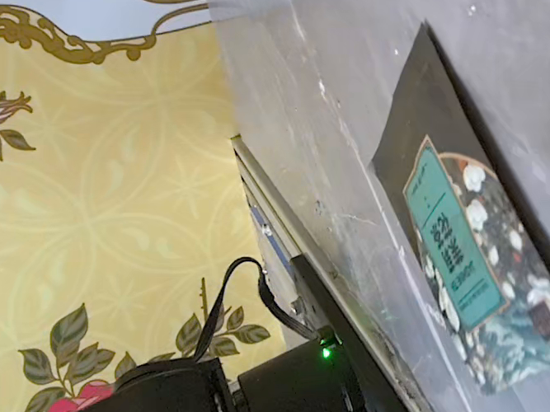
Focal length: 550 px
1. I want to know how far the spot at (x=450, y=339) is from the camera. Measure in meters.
Close to 0.199 m.
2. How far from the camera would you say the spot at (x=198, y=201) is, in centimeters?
It's 60.6 cm away.
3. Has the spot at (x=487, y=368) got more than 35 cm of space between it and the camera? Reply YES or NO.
NO
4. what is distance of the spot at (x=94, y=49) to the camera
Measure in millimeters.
I'd say 522 mm.
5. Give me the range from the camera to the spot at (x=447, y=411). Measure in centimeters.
I'd say 22.5 cm.
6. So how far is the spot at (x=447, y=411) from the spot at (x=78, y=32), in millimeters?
~427 mm
